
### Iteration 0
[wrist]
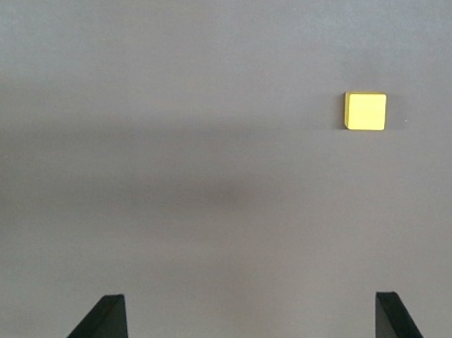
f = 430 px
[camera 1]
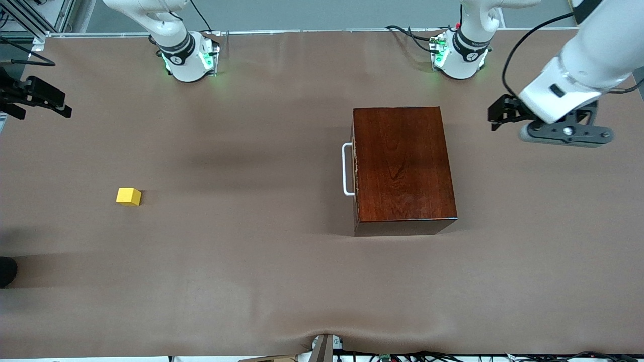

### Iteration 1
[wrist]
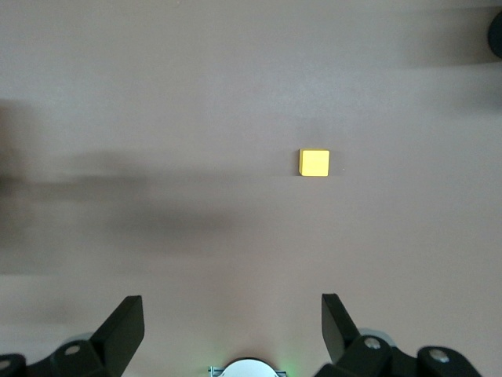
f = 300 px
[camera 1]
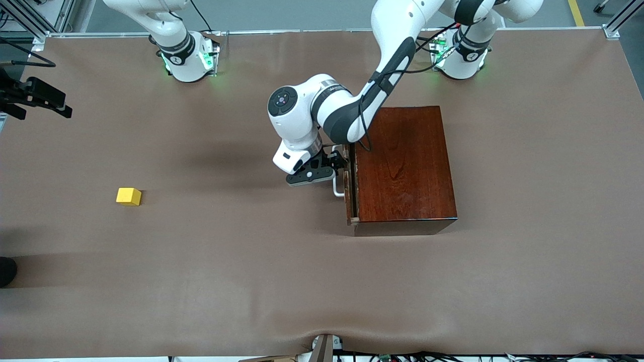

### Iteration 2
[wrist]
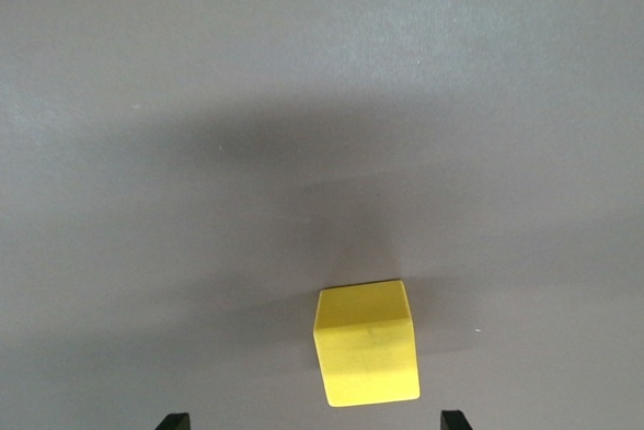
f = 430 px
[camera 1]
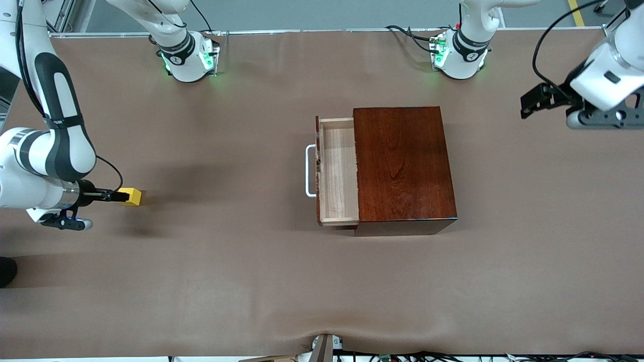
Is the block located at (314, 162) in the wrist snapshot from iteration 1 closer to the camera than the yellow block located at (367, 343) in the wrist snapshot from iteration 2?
nope
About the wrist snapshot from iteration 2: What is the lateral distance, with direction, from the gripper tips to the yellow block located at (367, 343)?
right by 0.022 metres
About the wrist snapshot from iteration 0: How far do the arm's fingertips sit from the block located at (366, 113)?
roughly 0.449 metres
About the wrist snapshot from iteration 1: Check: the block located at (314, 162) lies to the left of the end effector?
nope
